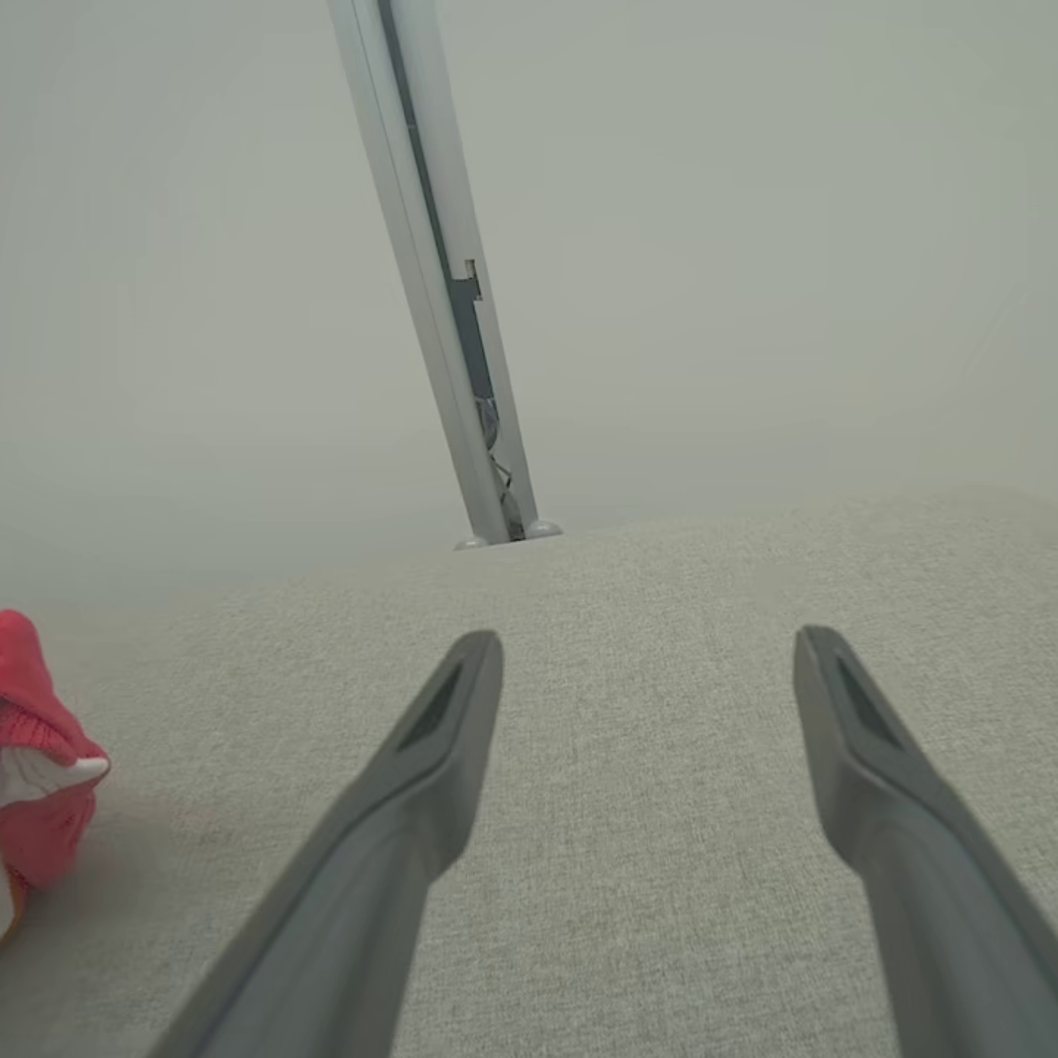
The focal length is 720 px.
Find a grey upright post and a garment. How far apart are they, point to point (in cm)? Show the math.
Grey upright post: at (435, 294), depth ~ 65.6 cm
Garment: at (13, 663), depth ~ 18.8 cm
Gap across the image ~ 28.7 cm
Depth gap = 65.6 - 18.8 = 46.8 cm
Distance = sqrt(gap across the image**2 + depth gap**2) = sqrt(28.7**2 + 46.8**2) = 54.9 cm
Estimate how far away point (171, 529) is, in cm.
71.6
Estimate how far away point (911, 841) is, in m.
0.071
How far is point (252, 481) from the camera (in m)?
0.706
